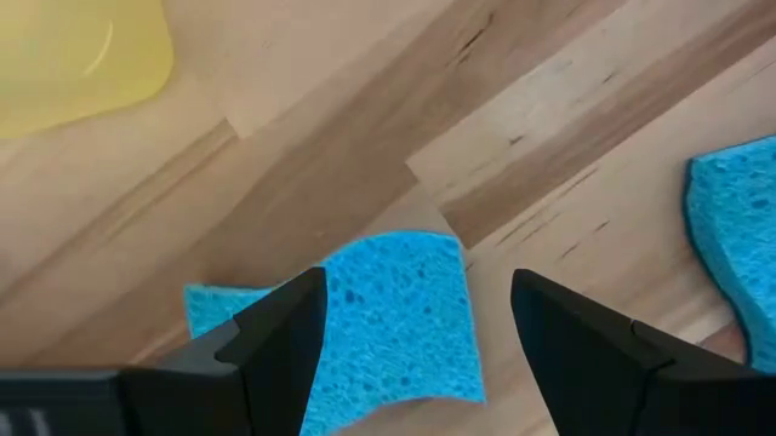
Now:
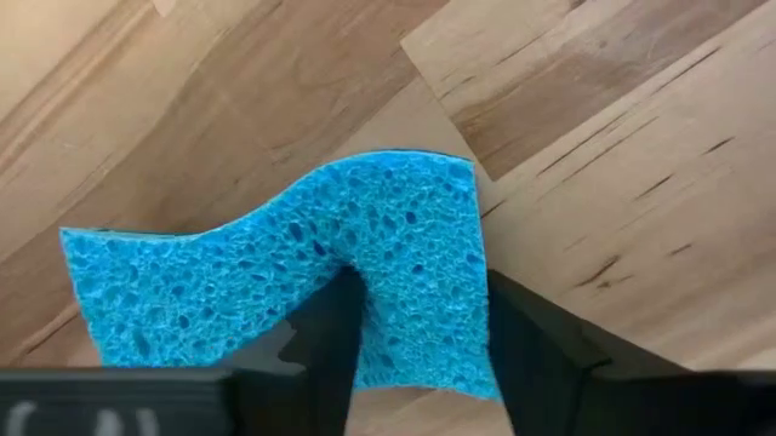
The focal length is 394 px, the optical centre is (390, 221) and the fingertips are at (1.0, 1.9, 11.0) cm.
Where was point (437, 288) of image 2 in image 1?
[441, 323]
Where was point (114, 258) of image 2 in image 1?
[216, 305]
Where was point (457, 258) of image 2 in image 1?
[453, 301]
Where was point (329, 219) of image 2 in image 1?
[363, 275]
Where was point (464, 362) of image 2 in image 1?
[462, 375]
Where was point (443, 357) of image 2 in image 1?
[446, 373]
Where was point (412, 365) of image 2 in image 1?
[424, 381]
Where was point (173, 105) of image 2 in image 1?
[244, 199]
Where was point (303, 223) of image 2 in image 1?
[342, 277]
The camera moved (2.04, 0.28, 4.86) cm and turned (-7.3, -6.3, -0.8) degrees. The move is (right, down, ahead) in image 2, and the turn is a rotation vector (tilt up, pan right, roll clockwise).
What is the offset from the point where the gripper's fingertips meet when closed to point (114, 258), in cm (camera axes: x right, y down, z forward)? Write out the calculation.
Match in image 1: (216, 305)
Lens distortion: small
Corrected for the turn = (216, 305) rotated by (7.3, 6.3, 0.8) degrees = (267, 249)
Disparity in x = 267 - 114 = 153 px
Pixels from centre = 267 - 390 = -123 px
Depth = (focal length * move right - pixels from centre * move ahead) / disparity = (394 * 2.04 - (-123) * 4.86) / 153 = (803.76 - (-597.78)) / 153 = 1401.54 / 153 = 9.2 cm
Right of the camera = (x - centre x) * depth / focal length = (114 - 390) * 9.2 / 394 = -6.4 cm
Down from the camera = (y - centre y) * depth / focal length = (258 - 221) * 9.2 / 394 = 0.9 cm
From the fingertips = (right, down, depth) - fingertips = (-6.4, 0.9, 9.2) - (1.0, 1.9, 11.0) = (-7.4, -1.0, -1.8) cm
Would the fingertips close on that exact spot? no
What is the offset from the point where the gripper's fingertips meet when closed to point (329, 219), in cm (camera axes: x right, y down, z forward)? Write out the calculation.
Match in image 1: (363, 275)
Lens distortion: small
Corrected for the turn = (363, 275) rotated by (7.3, 6.3, 0.8) degrees = (406, 224)
Disparity in x = 406 - 329 = 77 px
Pixels from centre = 406 - 390 = 16 px
Depth = (focal length * move right - pixels from centre * move ahead) / disparity = (394 * 2.04 - 16 * 4.86) / 77 = (803.76 - 77.76) / 77 = 726 / 77 = 9.4 cm
Right of the camera = (x - centre x) * depth / focal length = (329 - 390) * 9.4 / 394 = -1.5 cm
Down from the camera = (y - centre y) * depth / focal length = (219 - 221) * 9.4 / 394 = 0.0 cm
From the fingertips = (right, down, depth) - fingertips = (-1.5, 0.0, 9.4) - (1.0, 1.9, 11.0) = (-2.5, -1.9, -1.6) cm
Would the fingertips close on that exact spot? no
